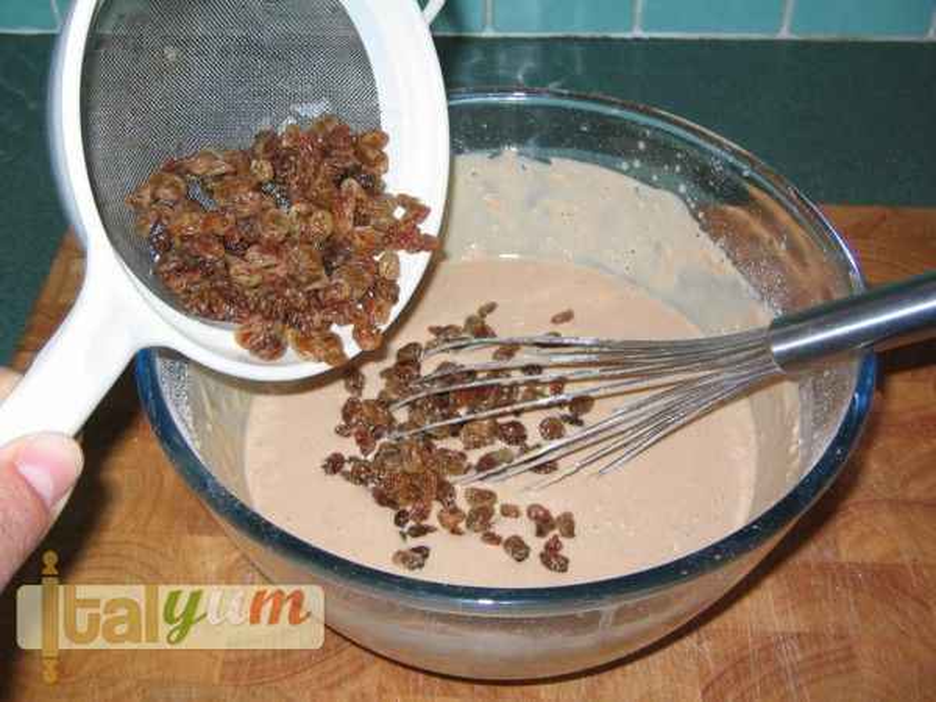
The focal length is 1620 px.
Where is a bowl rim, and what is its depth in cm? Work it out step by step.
Position in the image: (546, 593)
Endpoints: (241, 531), (871, 356)
Span in pixels = sqrt((871 - 241)**2 + (531 - 356)**2) = 654 px
Physical span ~ 19.3 cm
Depth = focal length * physical span / span in pixels = 1620 * 19.3 / 654 = 47.8 cm
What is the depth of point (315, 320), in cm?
55.1
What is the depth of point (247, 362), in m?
0.54
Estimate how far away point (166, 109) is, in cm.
54.7
